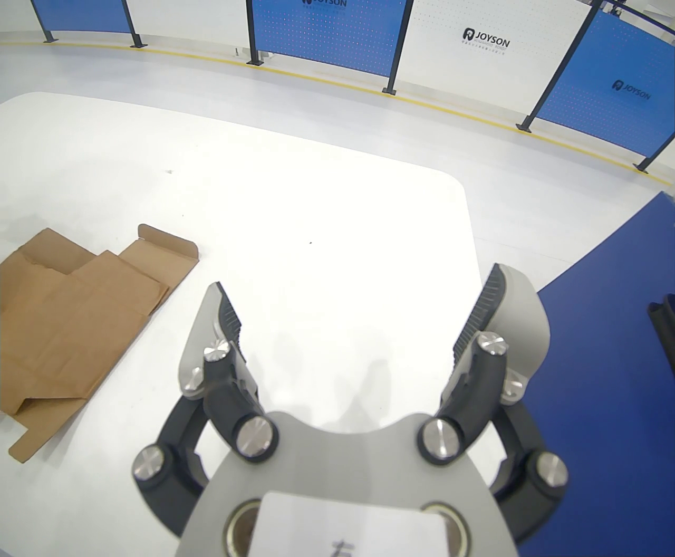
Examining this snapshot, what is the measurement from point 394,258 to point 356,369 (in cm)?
15.5

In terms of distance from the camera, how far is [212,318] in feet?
0.298

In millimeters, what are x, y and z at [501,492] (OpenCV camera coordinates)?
(41, 61, 63)

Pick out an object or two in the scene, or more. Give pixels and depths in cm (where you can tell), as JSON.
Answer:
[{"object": "carton", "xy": [68, 316]}, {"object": "white table", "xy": [316, 210], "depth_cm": 37.0}]

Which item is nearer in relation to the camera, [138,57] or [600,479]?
[600,479]

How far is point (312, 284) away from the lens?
29.1 centimetres

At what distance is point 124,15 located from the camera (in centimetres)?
245.6

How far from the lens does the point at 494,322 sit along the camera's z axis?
88 millimetres

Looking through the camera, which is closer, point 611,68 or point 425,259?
point 425,259

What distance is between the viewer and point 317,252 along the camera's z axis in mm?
321

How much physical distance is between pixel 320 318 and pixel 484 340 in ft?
0.657

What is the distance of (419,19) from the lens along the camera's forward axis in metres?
2.204

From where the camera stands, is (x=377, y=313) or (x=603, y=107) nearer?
(x=377, y=313)

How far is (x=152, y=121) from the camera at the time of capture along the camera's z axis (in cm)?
44.4

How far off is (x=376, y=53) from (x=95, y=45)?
3435 mm

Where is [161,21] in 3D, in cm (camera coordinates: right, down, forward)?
(-211.2, -269.5, 251.0)

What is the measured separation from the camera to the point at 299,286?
0.939 ft

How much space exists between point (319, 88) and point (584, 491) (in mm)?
3097
